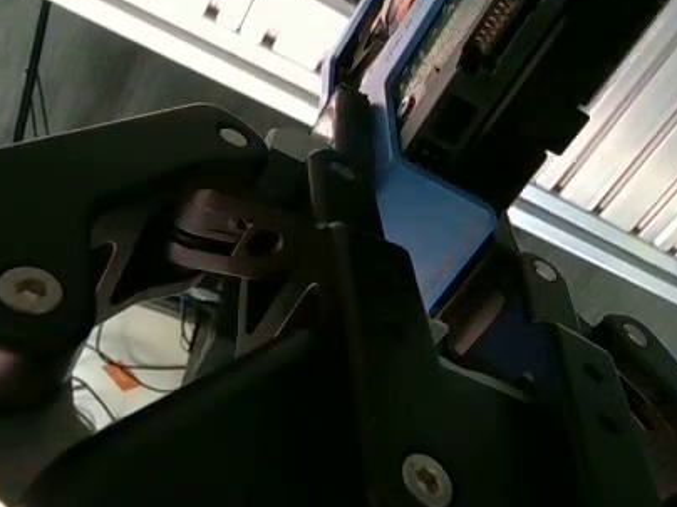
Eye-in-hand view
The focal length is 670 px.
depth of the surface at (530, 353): 10.7 cm
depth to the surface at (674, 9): 41.2 cm
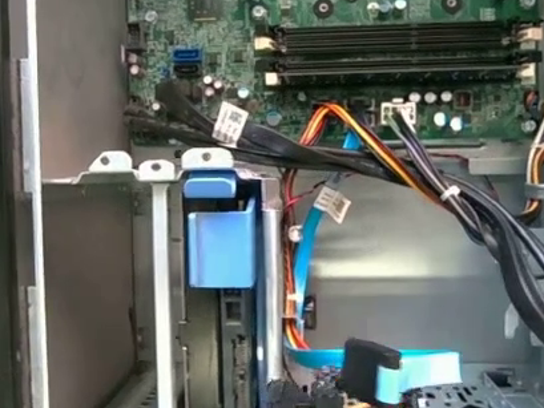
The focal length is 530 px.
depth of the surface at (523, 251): 23.4 cm
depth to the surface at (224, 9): 31.5 cm
